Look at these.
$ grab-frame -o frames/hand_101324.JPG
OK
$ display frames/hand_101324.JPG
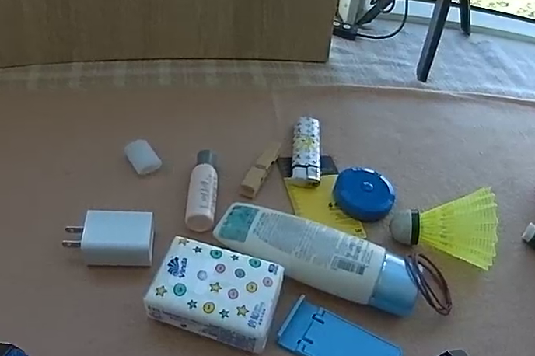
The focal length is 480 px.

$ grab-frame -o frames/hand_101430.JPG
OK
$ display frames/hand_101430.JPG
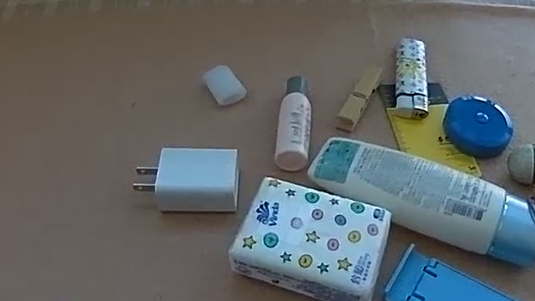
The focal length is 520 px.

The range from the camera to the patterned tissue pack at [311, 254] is 26cm.
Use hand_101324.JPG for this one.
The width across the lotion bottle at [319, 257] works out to 4cm.
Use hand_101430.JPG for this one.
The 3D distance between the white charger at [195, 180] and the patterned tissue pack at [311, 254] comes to 8cm.
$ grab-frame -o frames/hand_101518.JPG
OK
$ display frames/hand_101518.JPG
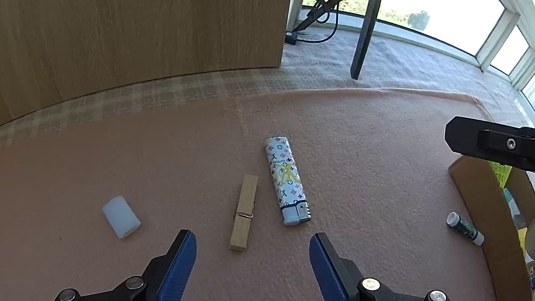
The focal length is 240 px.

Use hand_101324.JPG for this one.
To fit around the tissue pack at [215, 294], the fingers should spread 8cm.
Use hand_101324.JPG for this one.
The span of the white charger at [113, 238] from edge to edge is 4cm.
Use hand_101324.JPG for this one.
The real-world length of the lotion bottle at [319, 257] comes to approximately 14cm.
